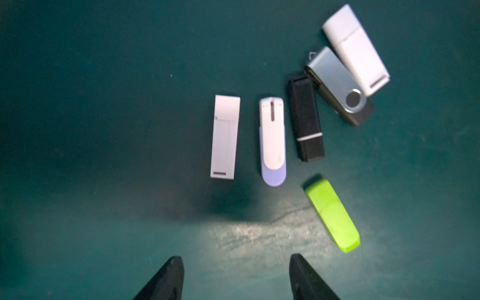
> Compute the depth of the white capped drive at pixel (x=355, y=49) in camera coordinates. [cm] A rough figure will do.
12 centimeters.
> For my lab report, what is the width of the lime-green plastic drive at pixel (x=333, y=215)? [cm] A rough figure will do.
2 centimeters.
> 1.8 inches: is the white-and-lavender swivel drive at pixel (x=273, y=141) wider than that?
No.
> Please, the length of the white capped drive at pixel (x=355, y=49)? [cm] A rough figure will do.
6 centimeters.
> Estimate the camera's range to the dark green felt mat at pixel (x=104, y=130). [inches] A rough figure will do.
5 inches.
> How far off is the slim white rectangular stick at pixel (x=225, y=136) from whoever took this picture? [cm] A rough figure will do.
13 centimeters.
